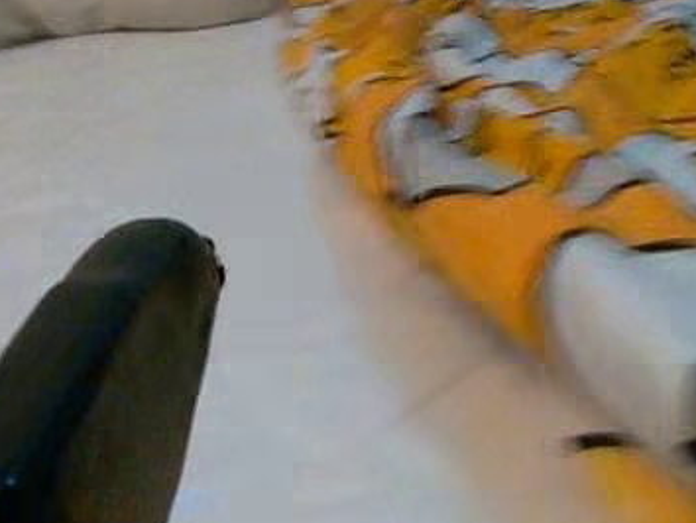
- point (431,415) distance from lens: 0.339 m
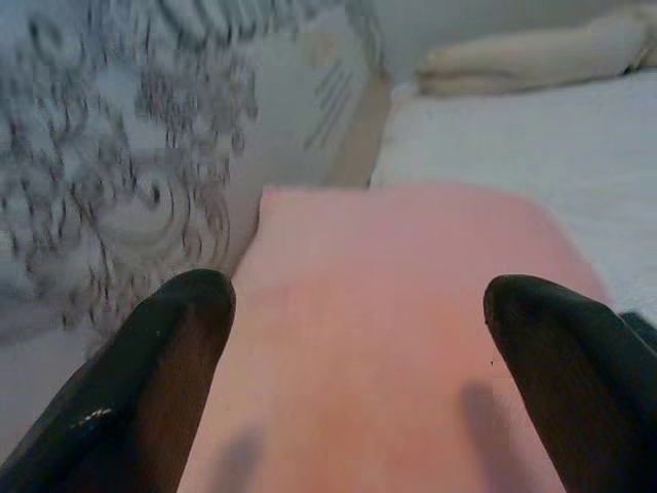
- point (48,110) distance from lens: 0.189 m
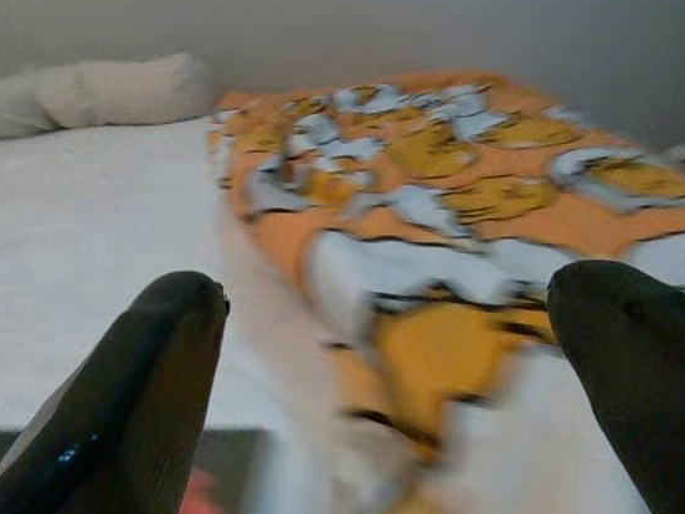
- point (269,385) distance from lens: 0.321 m
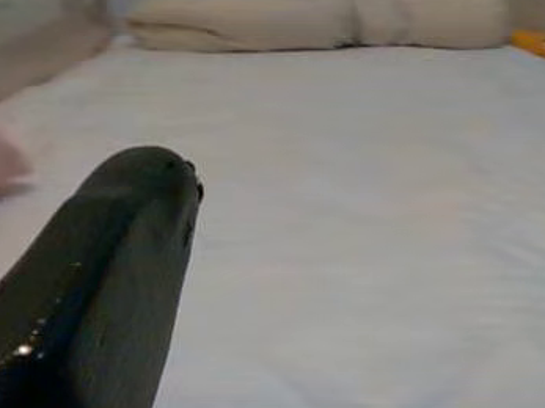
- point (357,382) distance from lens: 0.406 m
